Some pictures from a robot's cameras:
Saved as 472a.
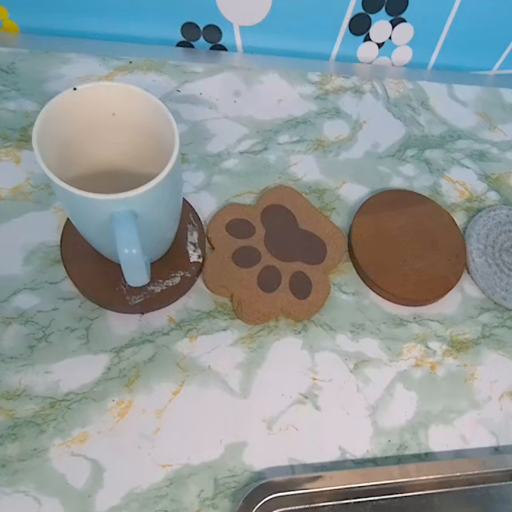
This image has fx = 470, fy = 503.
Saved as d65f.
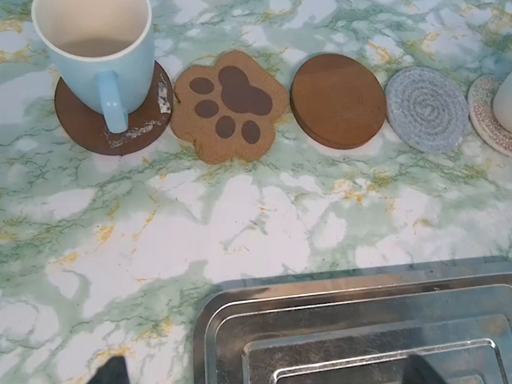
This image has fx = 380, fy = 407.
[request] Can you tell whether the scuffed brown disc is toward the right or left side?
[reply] right
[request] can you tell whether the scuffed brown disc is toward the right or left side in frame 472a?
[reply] right
